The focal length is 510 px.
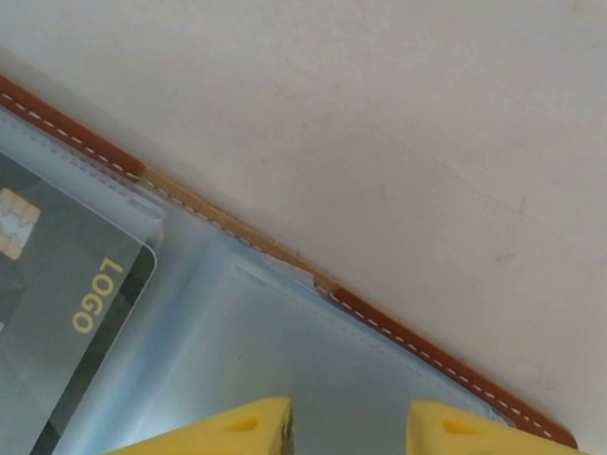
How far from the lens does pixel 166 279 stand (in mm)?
106

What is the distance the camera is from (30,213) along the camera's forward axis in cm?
10.8

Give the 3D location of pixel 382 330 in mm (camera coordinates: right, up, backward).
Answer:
(16, -21, -102)

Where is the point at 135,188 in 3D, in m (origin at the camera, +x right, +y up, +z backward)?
(-0.034, 0.008, -0.105)

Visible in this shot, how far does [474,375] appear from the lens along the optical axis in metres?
0.100

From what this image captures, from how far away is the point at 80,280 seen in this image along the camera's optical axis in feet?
0.355

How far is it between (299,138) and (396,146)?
0.019 meters

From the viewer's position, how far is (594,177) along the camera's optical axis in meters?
0.093

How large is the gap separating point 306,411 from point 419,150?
5.8cm

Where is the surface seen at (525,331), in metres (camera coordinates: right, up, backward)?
(0.045, -0.021, -0.098)

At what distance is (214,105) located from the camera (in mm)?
101

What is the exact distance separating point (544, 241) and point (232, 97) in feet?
0.221

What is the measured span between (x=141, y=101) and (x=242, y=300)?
0.045m

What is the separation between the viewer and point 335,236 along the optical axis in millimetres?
101

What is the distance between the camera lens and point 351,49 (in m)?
0.097

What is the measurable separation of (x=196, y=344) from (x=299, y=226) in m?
0.033

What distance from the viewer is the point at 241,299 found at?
0.105 meters
